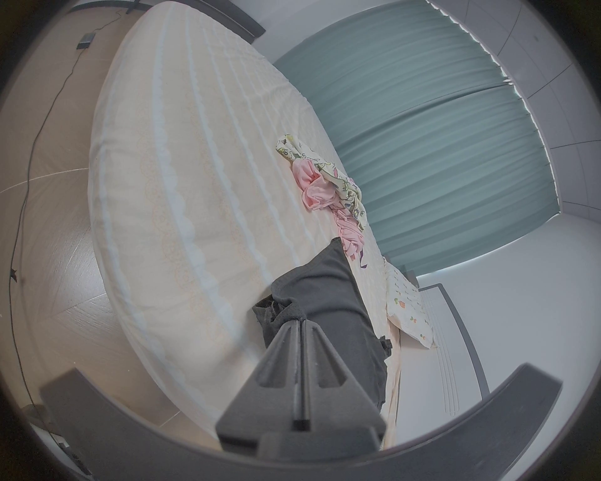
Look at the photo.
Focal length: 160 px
Range to the spot at pixel (231,317) (centimeters)? Format: JSON -> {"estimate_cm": 14.8}
How far is the spot at pixel (194,229) from the spot at pixel (410,180) (centimeters)? Format: JSON -> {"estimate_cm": 174.9}
What is the depth value of the spot at pixel (261,338) (centimeters)? Format: JSON -> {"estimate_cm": 16.5}
What's the distance from my viewpoint to the spot at pixel (164,159) (centimeters)? Format: JSON -> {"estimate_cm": 13.0}
What's the range from the camera to the spot at pixel (338,257) (centimeters)? Format: JSON -> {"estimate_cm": 40.0}
How much farther off is the spot at pixel (410,180) than the spot at pixel (194,229) (centimeters)? Format: JSON -> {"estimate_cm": 117.4}
Please tell me the depth of the spot at pixel (441,263) as seen from the camera. (Unit: centimeters) Format: JSON -> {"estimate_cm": 137.2}
